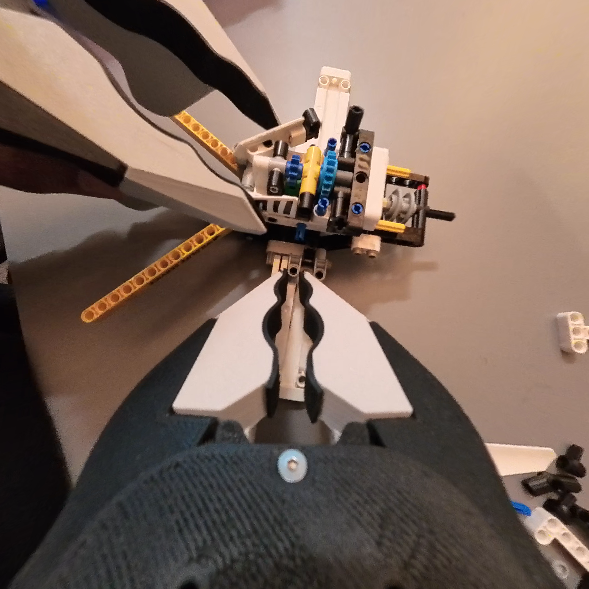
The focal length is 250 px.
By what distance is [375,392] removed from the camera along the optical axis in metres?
0.068

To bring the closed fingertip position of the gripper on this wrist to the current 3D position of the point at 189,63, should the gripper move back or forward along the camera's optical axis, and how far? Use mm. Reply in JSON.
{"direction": "back", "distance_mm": 41}

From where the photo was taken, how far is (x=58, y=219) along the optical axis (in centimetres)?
19.3

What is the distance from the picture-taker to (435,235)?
0.165 metres

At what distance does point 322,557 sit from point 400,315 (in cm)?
13.8

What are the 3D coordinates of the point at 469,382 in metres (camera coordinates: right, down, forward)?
(0.105, 0.053, 0.148)

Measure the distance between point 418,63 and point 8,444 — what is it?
0.377 m

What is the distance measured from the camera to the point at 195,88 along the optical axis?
12.5 cm

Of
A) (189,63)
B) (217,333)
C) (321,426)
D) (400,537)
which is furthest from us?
(321,426)

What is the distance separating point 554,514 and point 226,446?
19.0cm

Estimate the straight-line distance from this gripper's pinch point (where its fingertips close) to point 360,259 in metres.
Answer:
0.048

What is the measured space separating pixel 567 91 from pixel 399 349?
0.241 meters

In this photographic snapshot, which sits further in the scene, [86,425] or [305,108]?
[305,108]

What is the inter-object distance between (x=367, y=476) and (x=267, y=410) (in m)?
0.034

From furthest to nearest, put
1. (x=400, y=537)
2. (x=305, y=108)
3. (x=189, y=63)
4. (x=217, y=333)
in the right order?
(x=305, y=108) > (x=189, y=63) > (x=217, y=333) > (x=400, y=537)

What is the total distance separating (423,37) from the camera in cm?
19.1

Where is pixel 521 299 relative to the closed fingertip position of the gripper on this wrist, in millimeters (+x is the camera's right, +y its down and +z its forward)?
(141, 18, 1)

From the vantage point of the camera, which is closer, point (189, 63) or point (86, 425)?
point (189, 63)

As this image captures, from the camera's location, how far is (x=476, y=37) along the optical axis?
0.612 feet

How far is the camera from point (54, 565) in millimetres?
41

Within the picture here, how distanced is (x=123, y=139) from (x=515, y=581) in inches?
5.28

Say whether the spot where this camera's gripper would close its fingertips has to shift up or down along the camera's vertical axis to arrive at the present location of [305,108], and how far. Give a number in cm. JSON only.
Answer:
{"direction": "up", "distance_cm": 12.9}

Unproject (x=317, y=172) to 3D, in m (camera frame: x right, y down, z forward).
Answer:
(0.011, -0.058, 0.117)

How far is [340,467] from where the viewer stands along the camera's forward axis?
0.049 metres

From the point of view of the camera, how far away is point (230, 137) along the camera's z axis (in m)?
0.192

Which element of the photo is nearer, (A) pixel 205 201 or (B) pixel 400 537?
(B) pixel 400 537

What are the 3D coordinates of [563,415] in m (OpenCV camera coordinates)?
(0.153, 0.069, 0.141)
